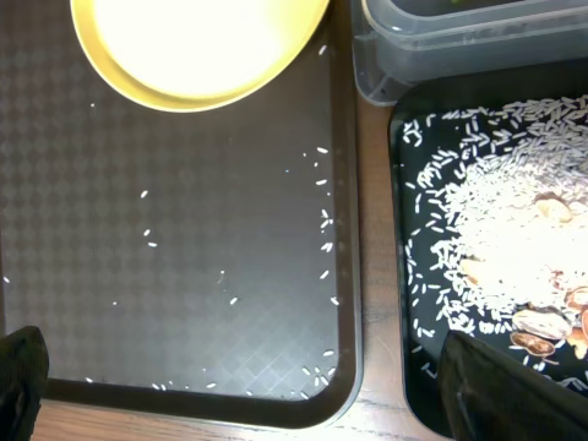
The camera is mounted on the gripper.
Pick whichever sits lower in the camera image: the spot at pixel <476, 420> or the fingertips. The spot at pixel <476, 420>
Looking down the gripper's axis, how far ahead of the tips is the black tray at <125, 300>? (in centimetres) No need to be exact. Approx. 17 centimetres
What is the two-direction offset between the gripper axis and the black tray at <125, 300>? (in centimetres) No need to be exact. Left: 8 centimetres, down: 11 centimetres
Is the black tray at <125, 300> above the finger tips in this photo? Yes
